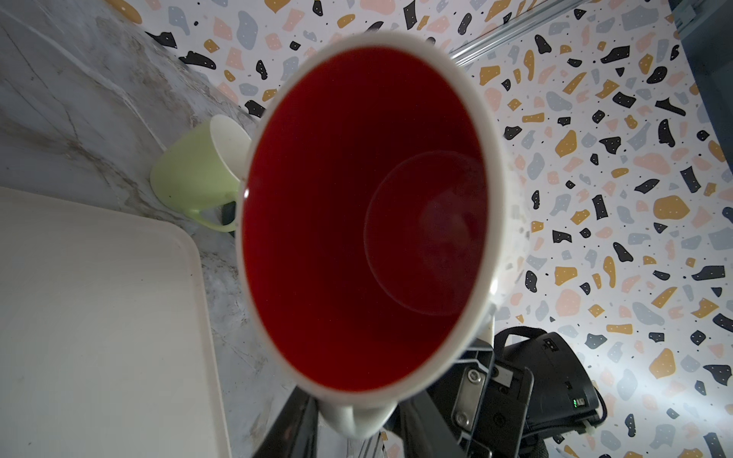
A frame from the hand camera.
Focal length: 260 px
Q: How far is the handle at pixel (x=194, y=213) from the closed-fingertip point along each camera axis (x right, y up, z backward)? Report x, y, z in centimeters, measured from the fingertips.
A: (-20.2, 7.8, -21.4)
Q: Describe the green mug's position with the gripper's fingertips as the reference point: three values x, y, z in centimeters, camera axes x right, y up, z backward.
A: (-17.1, 11.3, -17.1)
